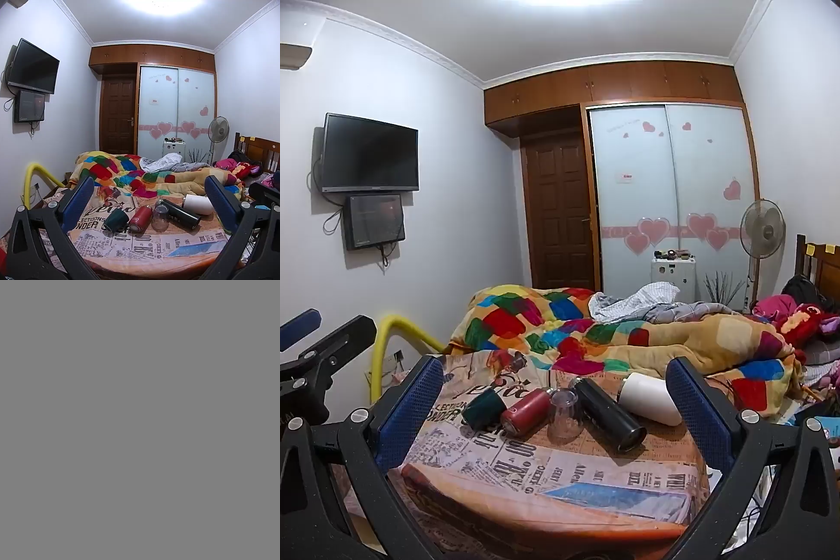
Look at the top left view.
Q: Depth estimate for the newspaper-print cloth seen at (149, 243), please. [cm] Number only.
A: 35.5
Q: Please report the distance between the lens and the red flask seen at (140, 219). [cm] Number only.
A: 42.0
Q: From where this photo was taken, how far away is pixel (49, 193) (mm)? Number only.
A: 1271
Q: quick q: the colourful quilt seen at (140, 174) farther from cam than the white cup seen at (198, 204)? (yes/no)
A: yes
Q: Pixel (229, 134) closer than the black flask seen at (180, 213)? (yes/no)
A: no
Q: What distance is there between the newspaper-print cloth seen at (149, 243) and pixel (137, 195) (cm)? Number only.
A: 42.2
